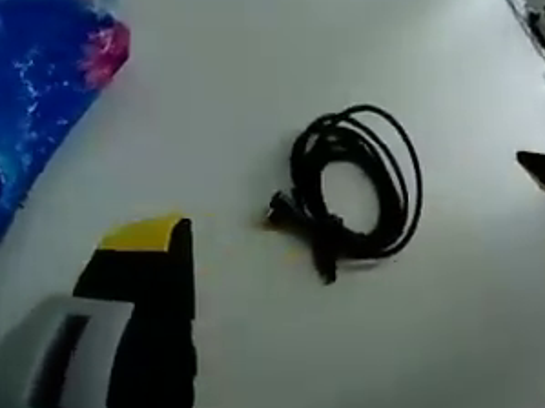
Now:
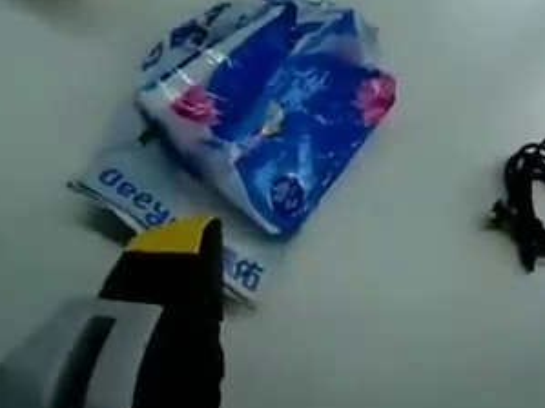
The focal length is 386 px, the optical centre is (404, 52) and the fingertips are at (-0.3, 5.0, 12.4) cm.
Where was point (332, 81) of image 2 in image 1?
[52, 33]
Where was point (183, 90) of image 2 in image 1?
out of view
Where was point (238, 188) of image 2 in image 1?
out of view
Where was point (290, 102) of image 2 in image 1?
out of view
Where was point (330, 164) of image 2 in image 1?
[41, 145]
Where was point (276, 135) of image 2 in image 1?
out of view
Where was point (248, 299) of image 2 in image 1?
out of view
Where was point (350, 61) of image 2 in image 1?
[76, 5]
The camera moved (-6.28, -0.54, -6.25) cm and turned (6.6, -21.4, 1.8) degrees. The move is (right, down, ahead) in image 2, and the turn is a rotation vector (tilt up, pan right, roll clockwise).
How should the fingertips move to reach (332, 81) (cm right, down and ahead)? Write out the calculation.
Match in image 1: (52, 33)
Lens distortion: too large to triangulate
Depth by eye ~ 23.3 cm
Right of the camera = (x - centre x) * depth / focal length = (332 - 404) * 23.3 / 386 = -4.3 cm
Down from the camera = (y - centre y) * depth / focal length = (81 - 52) * 23.3 / 386 = 1.8 cm
Offset = (right, down, depth) - fingertips = (-4.3, 1.8, 23.3) - (-0.3, 5.0, 12.4) = (-4.0, -3.2, 10.9) cm
Would the fingertips close on that exact spot? no
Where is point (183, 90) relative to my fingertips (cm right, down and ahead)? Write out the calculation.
Match in image 1: out of view, so can't triangulate
Depth by eye ~ 18.2 cm
Right of the camera ~ -11.8 cm
Down from the camera ~ 2.0 cm
Offset = (right, down, depth) - fingertips = (-11.8, 2.0, 18.2) - (-0.3, 5.0, 12.4) = (-11.5, -3.0, 5.8) cm
Would the fingertips close on that exact spot? no
